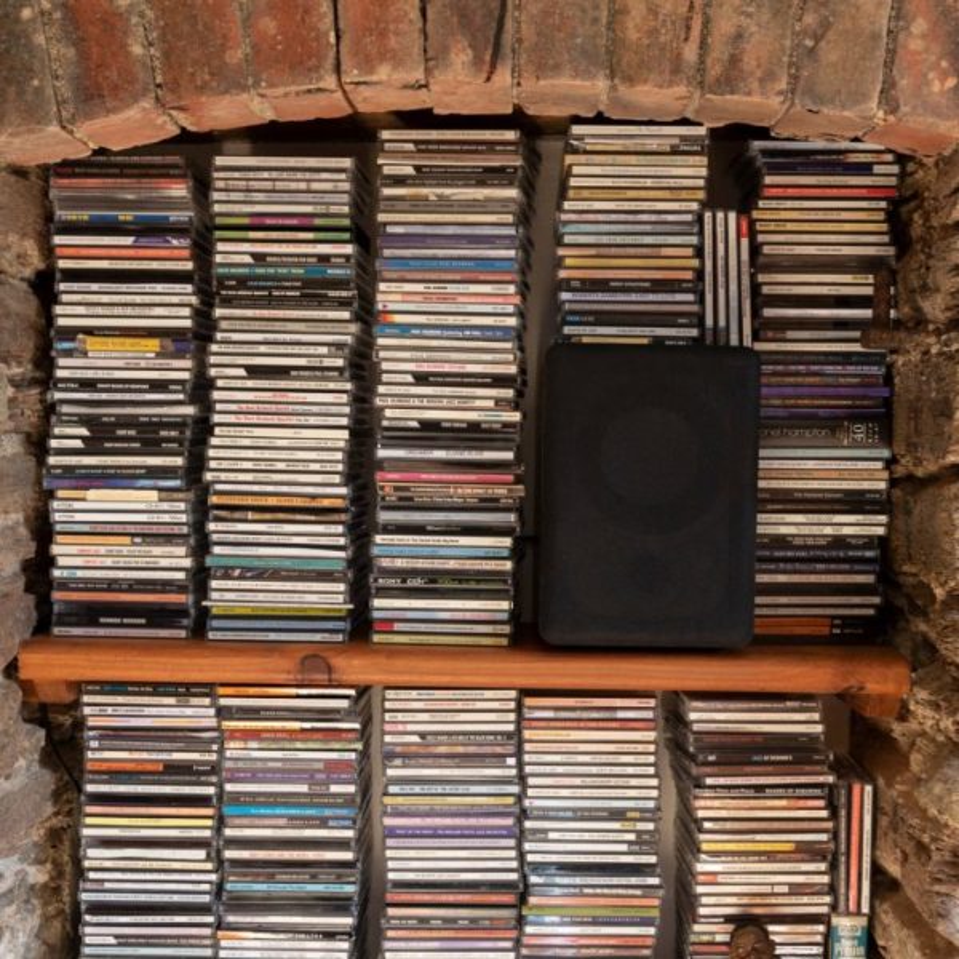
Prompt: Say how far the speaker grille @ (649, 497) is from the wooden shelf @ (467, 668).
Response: 0.22 m

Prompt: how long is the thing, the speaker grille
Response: 0.25 m

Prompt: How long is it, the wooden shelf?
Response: 0.78 m

